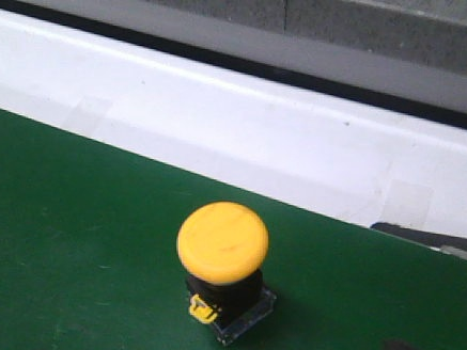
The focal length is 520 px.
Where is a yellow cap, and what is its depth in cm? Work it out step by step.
Position in the image: (221, 244)
Endpoints: (177, 243), (267, 243)
Apparent span = 267 - 177 = 90 px
Actual span ≈ 3.5 cm
Distance from the camera = focal length * actual span / apparent span = 520 * 3.5 / 90 = 20.2 cm
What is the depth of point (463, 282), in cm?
27.3
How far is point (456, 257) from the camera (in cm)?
28.0
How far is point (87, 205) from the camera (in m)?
0.317
